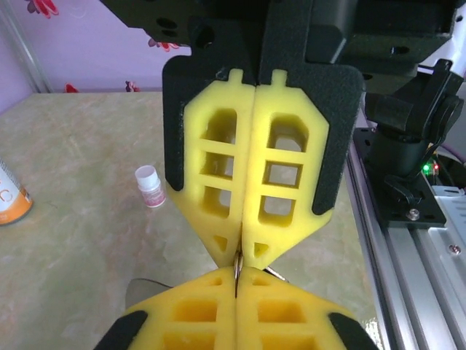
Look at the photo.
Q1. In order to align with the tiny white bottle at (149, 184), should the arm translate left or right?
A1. left

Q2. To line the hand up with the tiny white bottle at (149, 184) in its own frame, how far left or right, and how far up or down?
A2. 10.9 centimeters left, 11.1 centimeters down

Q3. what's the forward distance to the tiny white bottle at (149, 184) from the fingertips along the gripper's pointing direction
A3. approximately 23.2 centimeters

